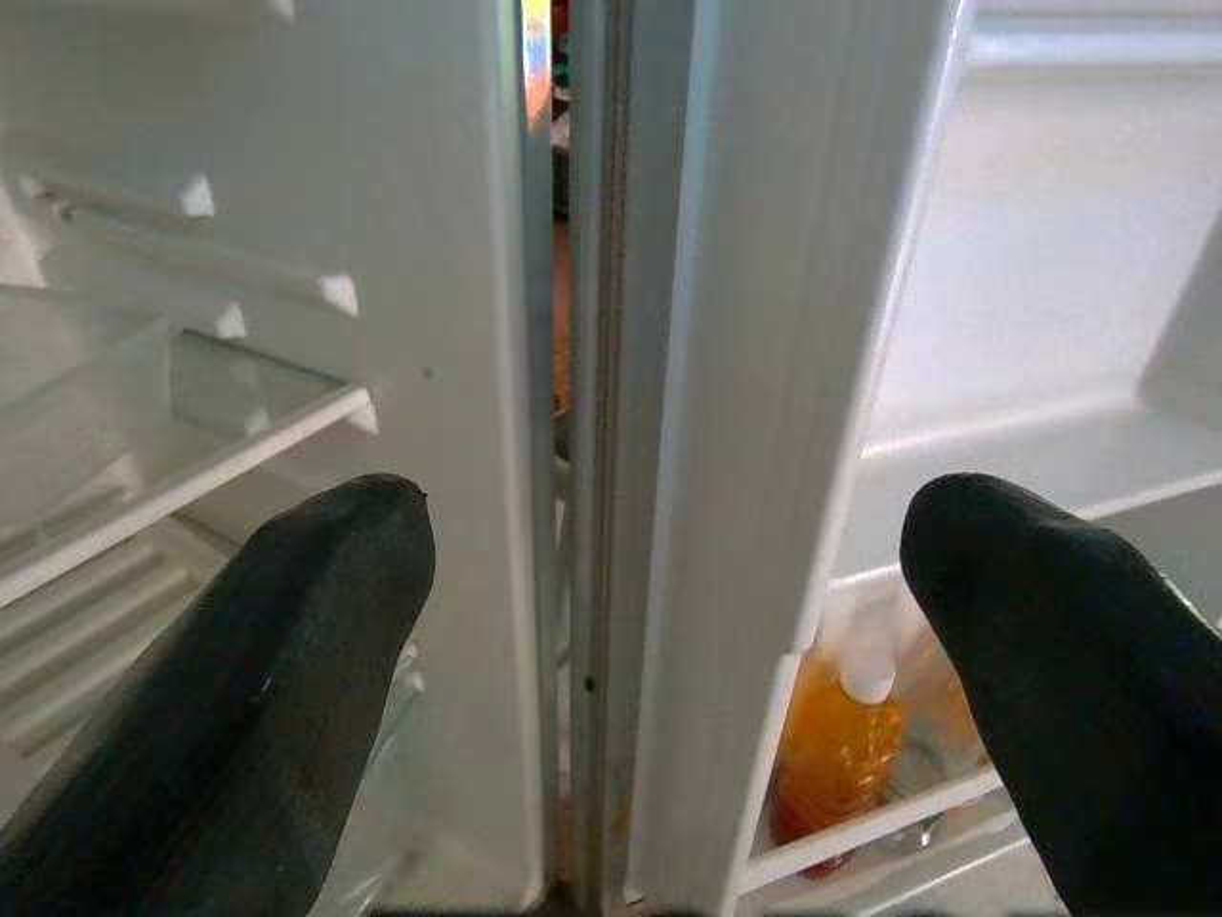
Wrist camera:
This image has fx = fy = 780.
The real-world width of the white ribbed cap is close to 2.9 cm.
